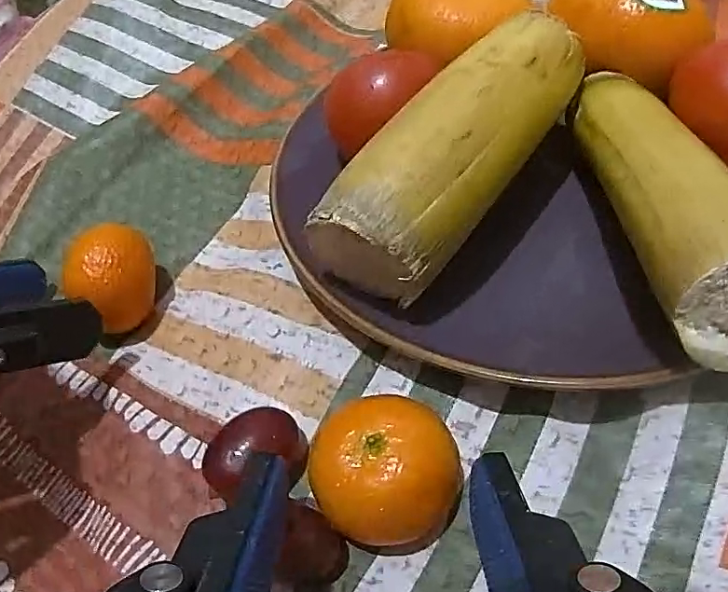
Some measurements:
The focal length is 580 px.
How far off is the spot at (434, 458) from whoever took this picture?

Looks like 115 mm.

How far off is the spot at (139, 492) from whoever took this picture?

Looks like 146 mm.

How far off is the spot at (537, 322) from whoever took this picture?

Looks like 146 mm.

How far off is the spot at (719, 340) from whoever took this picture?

Looks like 109 mm.

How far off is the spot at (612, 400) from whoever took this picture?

Looks like 136 mm.

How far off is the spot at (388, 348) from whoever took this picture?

Looks like 158 mm.

